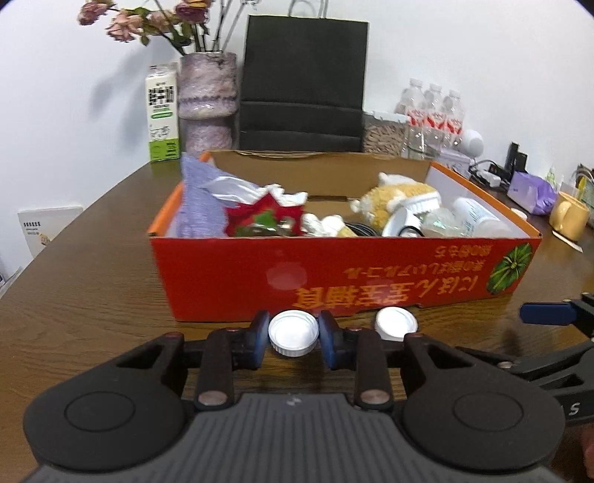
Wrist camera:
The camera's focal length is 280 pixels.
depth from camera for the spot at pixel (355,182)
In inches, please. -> 15.1 inches
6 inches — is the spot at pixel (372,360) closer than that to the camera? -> Yes
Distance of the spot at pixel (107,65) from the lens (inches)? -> 20.0 inches
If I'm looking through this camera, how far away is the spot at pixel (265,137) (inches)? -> 21.7 inches
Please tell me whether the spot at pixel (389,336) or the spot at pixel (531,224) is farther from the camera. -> The spot at pixel (531,224)
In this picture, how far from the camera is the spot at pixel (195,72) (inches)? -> 18.0 inches
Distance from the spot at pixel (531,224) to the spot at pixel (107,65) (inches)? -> 43.2 inches
